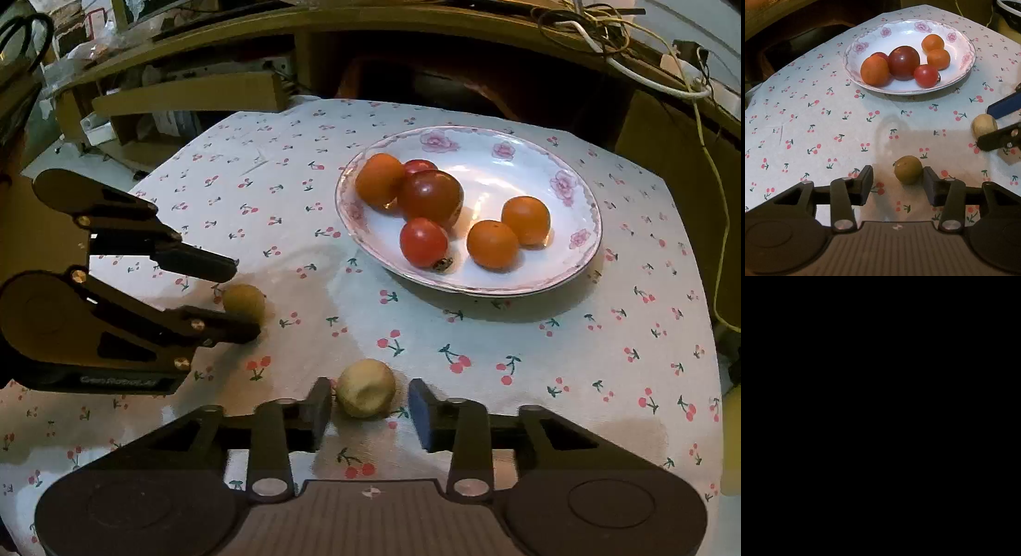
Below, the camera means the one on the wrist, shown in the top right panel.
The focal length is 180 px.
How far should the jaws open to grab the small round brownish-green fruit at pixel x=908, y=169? About 2 cm, judging by the image.
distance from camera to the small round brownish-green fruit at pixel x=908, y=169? Around 14 cm.
